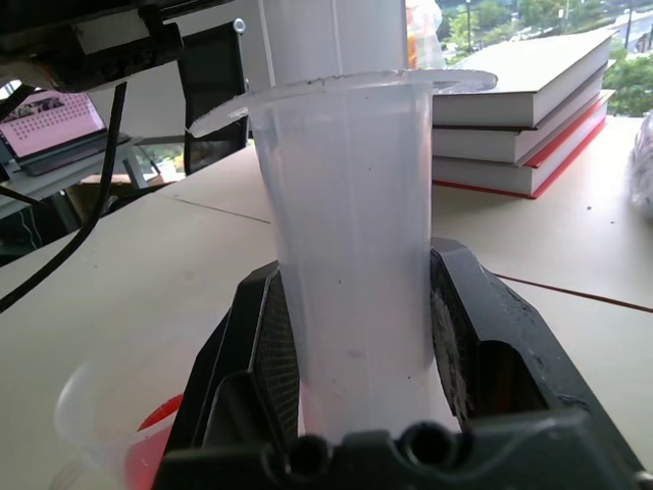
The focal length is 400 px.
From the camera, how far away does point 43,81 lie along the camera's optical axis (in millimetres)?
107

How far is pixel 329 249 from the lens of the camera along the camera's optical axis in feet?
0.26

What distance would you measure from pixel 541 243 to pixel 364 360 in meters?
0.29

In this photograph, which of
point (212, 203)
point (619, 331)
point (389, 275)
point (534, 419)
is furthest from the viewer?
point (212, 203)

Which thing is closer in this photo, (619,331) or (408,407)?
(408,407)

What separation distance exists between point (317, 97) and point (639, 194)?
34.2 cm

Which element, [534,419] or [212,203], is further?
[212,203]

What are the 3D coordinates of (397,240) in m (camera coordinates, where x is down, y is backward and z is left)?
(-0.001, -0.078, -0.015)

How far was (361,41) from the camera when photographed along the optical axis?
0.07m

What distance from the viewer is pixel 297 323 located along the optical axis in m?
0.09

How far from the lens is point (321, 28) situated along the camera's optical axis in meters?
0.07

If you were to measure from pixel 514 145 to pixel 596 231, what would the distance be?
0.319ft

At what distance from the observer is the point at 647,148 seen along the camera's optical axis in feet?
1.00

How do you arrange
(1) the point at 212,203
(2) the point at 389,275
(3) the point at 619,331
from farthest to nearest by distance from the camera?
(1) the point at 212,203 → (3) the point at 619,331 → (2) the point at 389,275

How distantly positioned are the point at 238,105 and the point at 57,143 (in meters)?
1.25

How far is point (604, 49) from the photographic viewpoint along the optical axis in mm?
408

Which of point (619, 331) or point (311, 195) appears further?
point (619, 331)

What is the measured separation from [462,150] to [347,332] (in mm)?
351

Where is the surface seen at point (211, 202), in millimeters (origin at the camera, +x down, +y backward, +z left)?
(-55, -530, 144)

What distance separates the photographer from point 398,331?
0.277 ft

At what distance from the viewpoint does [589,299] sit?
25.7cm

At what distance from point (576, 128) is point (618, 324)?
0.798 feet

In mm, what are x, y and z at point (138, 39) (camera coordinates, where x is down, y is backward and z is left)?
(-57, -110, 50)
